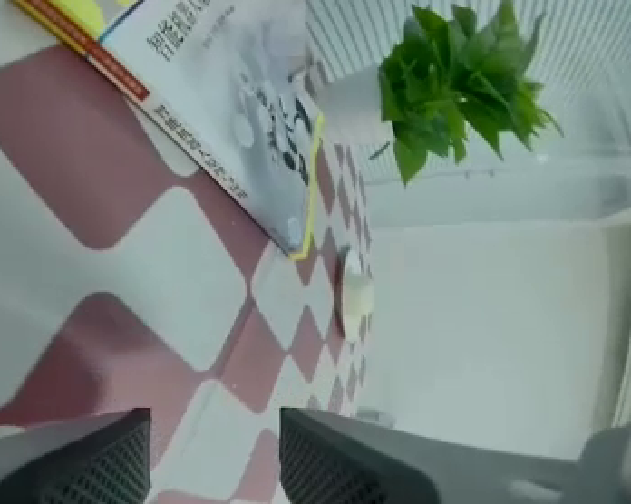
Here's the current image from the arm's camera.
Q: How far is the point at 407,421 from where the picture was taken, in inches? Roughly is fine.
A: 94 inches
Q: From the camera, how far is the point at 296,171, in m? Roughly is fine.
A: 0.24 metres
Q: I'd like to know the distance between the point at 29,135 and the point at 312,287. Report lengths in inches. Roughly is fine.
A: 11 inches
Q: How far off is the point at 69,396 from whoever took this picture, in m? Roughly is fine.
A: 0.07 metres
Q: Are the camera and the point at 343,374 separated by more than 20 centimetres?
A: yes
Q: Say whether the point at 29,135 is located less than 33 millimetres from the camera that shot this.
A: no
